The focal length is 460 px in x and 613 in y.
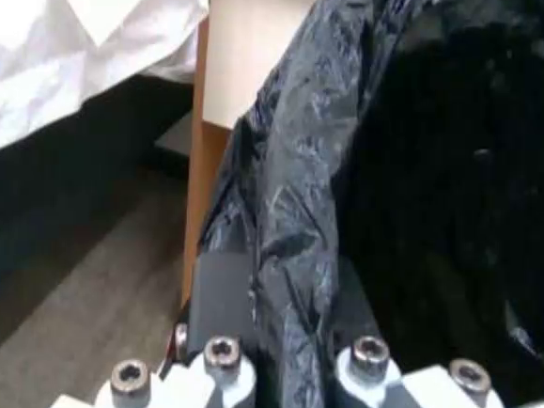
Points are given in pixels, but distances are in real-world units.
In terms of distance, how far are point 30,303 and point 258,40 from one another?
49.3cm

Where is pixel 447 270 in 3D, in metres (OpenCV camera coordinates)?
(0.075, 0.022, 0.205)

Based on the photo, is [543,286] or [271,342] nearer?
[271,342]

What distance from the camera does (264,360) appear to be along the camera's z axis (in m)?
0.096

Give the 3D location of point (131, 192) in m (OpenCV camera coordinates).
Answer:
(-0.319, -0.020, 1.015)

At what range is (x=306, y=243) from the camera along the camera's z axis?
0.102m

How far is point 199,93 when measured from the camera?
1.871 feet

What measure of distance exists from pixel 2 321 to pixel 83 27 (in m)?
0.489

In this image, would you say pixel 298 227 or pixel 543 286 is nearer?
pixel 298 227

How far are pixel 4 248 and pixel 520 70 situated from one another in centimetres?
43.6

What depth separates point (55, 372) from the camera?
621 millimetres

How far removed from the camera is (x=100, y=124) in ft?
1.781

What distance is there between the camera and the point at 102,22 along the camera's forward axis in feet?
1.040

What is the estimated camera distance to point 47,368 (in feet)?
2.045

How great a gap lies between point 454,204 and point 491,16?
0.204ft

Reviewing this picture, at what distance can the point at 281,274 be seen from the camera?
9.9 cm

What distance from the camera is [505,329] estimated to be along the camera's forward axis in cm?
20.2

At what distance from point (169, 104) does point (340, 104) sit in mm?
629

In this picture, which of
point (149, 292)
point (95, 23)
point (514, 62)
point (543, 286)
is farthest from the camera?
point (149, 292)

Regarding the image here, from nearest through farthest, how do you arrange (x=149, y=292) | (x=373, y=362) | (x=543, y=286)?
(x=373, y=362), (x=543, y=286), (x=149, y=292)

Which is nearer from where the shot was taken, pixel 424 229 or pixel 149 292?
pixel 424 229

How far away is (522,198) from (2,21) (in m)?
0.302

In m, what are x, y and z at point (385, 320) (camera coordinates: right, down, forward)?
(0.050, 0.039, 0.208)
